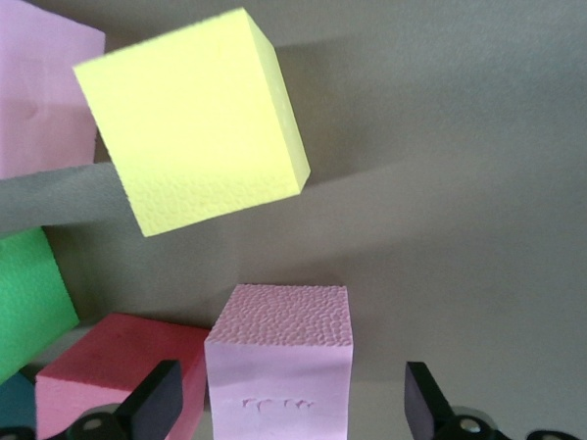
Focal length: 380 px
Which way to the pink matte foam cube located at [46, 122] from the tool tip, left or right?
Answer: Left
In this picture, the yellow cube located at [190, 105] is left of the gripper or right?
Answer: Left
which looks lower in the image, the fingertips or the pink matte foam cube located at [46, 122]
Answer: The fingertips
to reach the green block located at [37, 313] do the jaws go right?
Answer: No
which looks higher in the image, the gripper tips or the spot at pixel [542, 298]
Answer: The spot at pixel [542, 298]
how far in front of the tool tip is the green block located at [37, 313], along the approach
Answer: 1.2 inches
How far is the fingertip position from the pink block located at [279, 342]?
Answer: 0.9 inches
